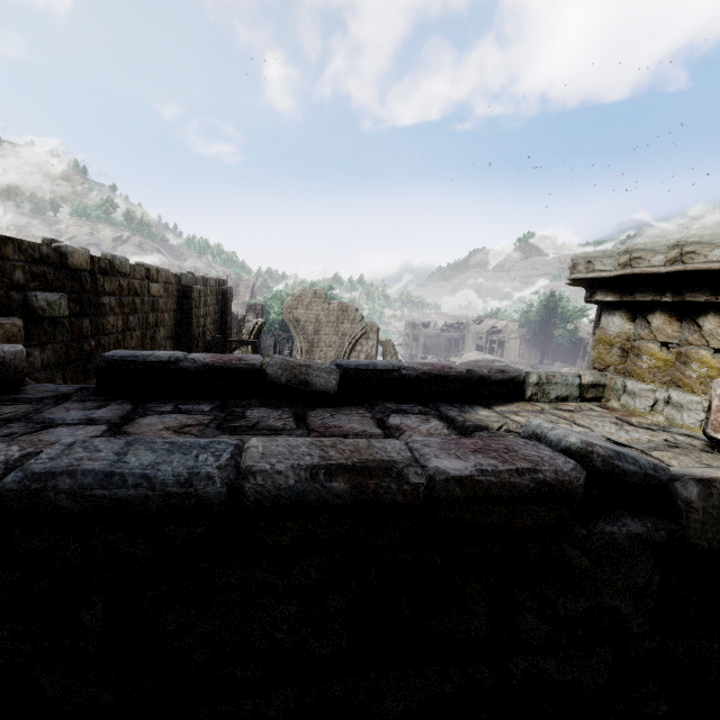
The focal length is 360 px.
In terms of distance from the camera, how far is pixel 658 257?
2.62 m

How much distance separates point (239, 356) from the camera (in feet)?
9.28

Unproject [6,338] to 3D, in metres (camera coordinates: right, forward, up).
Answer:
(-4.89, 4.98, 0.30)

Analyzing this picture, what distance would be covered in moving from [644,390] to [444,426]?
6.24 feet

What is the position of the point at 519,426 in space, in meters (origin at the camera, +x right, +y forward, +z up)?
(1.08, 2.44, -0.45)

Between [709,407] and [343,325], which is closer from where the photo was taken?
[709,407]

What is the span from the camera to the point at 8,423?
1873mm

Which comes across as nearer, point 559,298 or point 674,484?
point 674,484

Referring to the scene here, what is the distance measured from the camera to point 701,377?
257 cm

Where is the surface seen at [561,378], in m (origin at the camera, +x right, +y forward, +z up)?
(1.81, 3.22, -0.17)

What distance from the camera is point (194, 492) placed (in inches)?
37.8

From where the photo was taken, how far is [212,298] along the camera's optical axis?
15688 mm

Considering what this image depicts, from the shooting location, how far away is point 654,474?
1.45 metres

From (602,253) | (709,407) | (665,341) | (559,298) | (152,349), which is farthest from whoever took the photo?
(559,298)

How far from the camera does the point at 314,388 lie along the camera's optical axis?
104 inches

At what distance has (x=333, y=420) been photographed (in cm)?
230

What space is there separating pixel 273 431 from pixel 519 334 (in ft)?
243

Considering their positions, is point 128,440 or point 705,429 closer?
point 128,440

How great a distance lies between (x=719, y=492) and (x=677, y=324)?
6.37ft

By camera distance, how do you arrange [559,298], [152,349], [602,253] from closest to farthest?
1. [602,253]
2. [152,349]
3. [559,298]

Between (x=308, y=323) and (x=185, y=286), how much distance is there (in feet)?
36.1

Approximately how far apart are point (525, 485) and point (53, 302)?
7.29m

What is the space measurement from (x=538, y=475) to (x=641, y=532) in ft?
1.88
